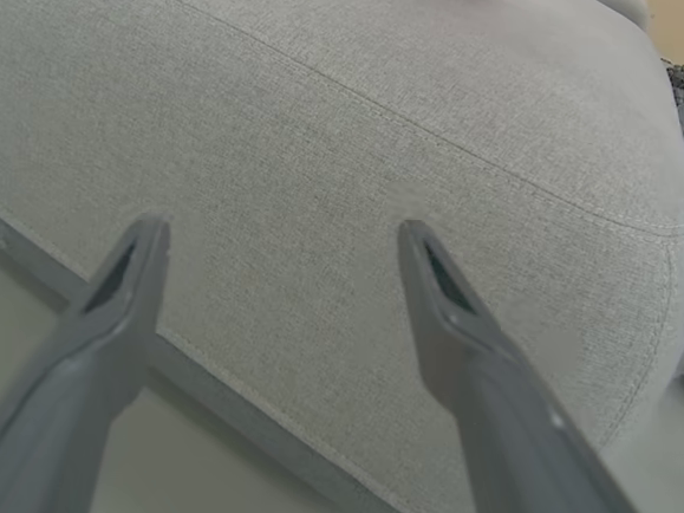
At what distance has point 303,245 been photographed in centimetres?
32.3

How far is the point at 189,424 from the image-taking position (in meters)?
0.480

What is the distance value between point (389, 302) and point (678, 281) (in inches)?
5.79

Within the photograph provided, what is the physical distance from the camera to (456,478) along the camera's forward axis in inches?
13.52

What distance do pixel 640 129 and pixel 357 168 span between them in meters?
0.191

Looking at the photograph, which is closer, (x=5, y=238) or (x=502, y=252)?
(x=502, y=252)

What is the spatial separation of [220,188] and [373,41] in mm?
124

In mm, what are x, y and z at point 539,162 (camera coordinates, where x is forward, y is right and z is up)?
(304, 102, 49)

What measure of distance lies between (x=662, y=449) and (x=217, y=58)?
64.5 cm

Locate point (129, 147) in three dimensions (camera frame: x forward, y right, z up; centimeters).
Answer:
(34.4, -13.3, 6.9)

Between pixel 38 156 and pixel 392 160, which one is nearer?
pixel 392 160

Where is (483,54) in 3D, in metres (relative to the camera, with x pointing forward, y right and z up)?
(0.357, 0.088, 0.126)

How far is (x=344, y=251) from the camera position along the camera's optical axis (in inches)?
12.42

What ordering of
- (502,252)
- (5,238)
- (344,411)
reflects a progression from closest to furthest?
1. (502,252)
2. (344,411)
3. (5,238)

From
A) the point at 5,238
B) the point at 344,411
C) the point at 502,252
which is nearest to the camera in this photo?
the point at 502,252

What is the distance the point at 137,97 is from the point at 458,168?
7.59 inches

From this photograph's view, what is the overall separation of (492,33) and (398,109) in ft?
0.441

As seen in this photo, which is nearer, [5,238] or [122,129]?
[122,129]

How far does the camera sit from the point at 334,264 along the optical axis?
32.0 centimetres

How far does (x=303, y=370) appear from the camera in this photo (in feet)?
1.165

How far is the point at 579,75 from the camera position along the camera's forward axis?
1.291 feet

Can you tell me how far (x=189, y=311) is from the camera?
1.224 feet

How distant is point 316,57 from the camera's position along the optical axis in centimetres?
31.5
